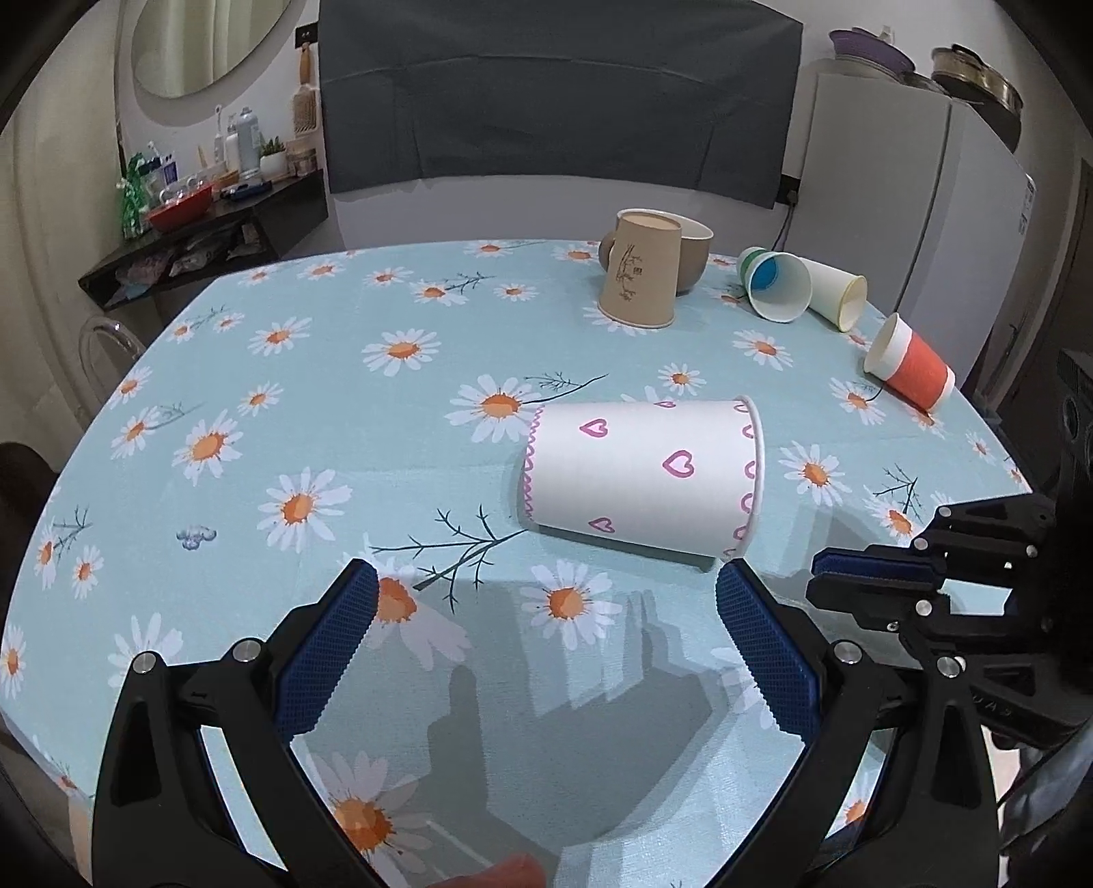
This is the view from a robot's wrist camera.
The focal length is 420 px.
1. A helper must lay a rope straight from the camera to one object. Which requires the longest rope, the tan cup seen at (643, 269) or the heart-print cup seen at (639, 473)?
the tan cup
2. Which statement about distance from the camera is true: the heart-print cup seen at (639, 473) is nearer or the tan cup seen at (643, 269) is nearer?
the heart-print cup is nearer
